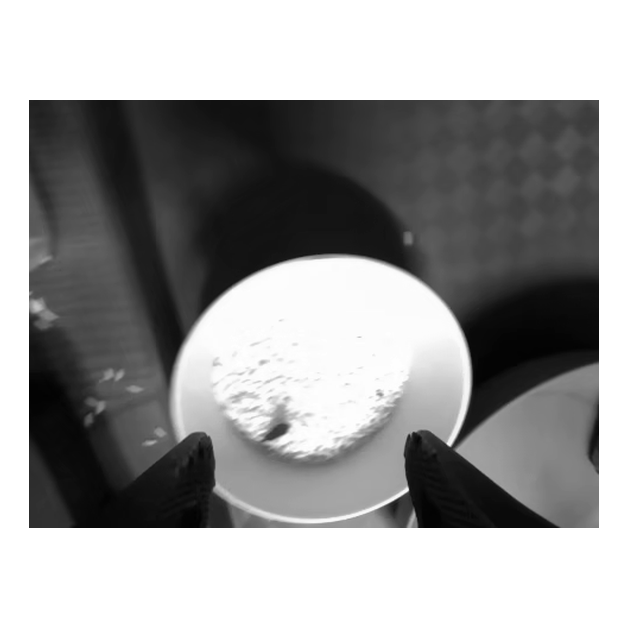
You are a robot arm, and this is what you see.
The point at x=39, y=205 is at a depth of 16 cm.
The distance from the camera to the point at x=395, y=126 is 17 cm.
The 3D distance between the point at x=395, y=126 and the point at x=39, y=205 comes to 16 cm.
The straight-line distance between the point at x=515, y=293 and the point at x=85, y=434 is 24 cm.
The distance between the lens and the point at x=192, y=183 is 17 cm.
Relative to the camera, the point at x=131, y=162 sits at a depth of 16 cm.
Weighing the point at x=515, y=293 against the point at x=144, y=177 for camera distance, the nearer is the point at x=144, y=177.
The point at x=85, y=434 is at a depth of 20 cm.
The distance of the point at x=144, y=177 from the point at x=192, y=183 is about 2 cm.
